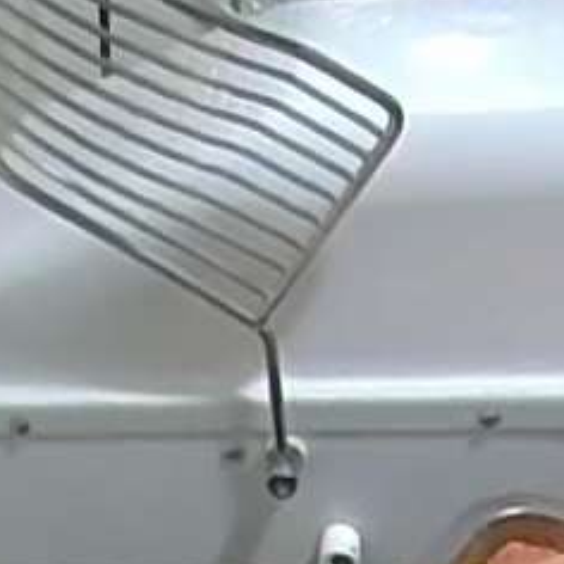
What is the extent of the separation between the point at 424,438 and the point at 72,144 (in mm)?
255

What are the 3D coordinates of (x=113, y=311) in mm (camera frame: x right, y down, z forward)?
(-93, 16, 771)

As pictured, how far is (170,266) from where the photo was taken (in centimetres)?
74.0

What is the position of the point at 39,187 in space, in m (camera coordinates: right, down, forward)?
(-0.126, -0.049, 0.723)

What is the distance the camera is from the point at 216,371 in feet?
2.587

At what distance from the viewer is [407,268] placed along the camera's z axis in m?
0.745

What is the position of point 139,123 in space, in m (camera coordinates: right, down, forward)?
(-0.070, -0.078, 0.684)

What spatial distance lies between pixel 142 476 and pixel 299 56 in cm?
27.9

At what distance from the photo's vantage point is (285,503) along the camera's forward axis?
812 millimetres

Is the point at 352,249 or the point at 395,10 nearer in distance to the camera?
the point at 352,249

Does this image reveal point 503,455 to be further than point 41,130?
Yes

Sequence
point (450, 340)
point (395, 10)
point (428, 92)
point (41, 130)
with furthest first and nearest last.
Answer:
1. point (428, 92)
2. point (395, 10)
3. point (450, 340)
4. point (41, 130)

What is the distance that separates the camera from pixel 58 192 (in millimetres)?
723

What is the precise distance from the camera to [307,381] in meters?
0.780

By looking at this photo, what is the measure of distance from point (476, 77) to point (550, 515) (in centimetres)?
44.6

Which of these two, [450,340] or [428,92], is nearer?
[450,340]

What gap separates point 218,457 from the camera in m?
0.802

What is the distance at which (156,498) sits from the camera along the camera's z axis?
824 millimetres

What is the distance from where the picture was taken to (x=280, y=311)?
2.473ft

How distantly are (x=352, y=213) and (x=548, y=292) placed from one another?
0.127 meters

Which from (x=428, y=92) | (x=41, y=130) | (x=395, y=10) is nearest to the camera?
(x=41, y=130)

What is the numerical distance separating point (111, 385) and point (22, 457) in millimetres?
66

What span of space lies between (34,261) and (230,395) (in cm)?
13.1
